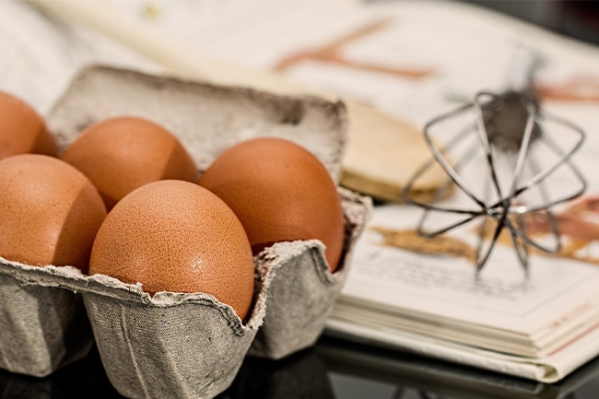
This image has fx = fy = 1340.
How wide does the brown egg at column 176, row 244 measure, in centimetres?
About 4.4 centimetres.

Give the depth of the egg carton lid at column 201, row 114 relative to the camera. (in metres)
Estimated at 0.472 metres.

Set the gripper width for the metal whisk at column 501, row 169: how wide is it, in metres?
Maybe 0.069 metres.

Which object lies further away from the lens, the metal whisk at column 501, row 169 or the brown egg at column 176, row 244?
The metal whisk is the more distant one.

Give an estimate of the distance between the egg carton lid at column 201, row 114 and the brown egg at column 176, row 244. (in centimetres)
About 10.5 centimetres.

